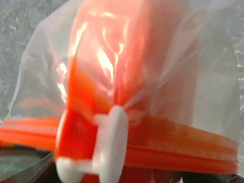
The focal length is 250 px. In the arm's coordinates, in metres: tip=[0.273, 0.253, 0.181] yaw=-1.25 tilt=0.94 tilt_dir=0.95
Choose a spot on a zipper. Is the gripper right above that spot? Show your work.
Zipper: pixel (180, 149)
Going straight down, the gripper lands at: (218, 116)
Offset right in the image ≈ 0.052 m (measured in the arm's xy plane; from this camera angle, the point appears left of the landing spot)
Offset up in the image ≈ 0.016 m (measured in the arm's xy plane; from this camera angle, the point appears below the landing spot)
Image right, in the arm's axes = (cos(yaw), sin(yaw)) = (cos(-1.25), sin(-1.25)) = (0.315, -0.949)
Image up, in the arm's axes = (-sin(yaw), cos(yaw)) = (0.949, 0.315)
Move = offset right · image right + offset up · image up = 0.052 · (0.315, -0.949) + 0.016 · (0.949, 0.315) = (0.032, -0.044) m
Target = tip + move = (0.273, 0.253) + (0.032, -0.044) = (0.305, 0.209) m
Distance to move = √(0.032² + (-0.044)²) = 0.054 m
Lined up (within 0.02 m)? 0.054 ≥ 0.02, so no
